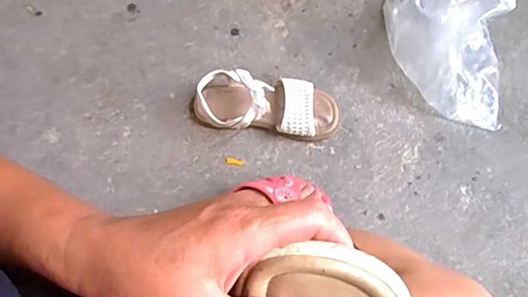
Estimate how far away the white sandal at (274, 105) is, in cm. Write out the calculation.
Endpoints: (194, 94), (339, 115)
Actual size ≈ 22.9 cm
Size in the image = √((339 − 194)² + (115 − 94)²) = 147 px
Focal length ≈ 470 px
Depth = focal length × actual size ÷ size in the image = 470 × 22.9 ÷ 147 = 73.2 cm
